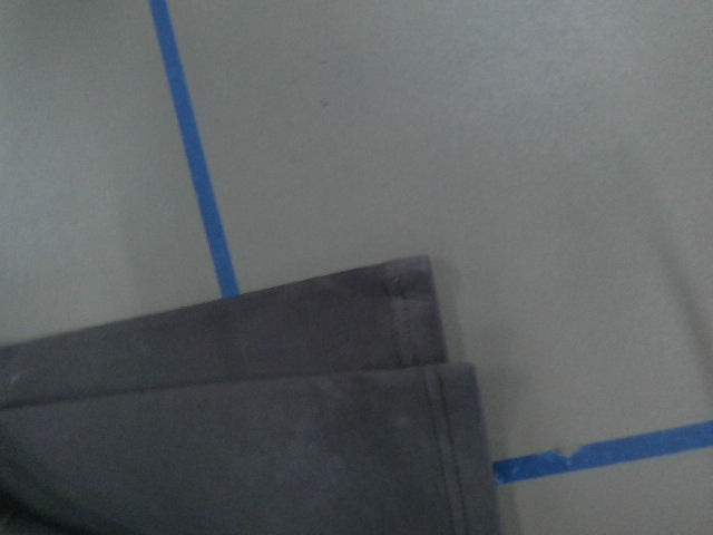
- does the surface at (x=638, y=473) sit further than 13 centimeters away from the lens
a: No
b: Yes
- b
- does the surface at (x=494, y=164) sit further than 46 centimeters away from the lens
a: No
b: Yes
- a
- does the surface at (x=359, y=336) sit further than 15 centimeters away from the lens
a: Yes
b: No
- a
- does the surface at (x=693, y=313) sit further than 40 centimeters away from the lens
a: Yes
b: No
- b
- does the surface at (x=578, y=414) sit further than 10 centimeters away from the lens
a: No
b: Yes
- b
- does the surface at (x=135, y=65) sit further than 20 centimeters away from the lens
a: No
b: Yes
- b
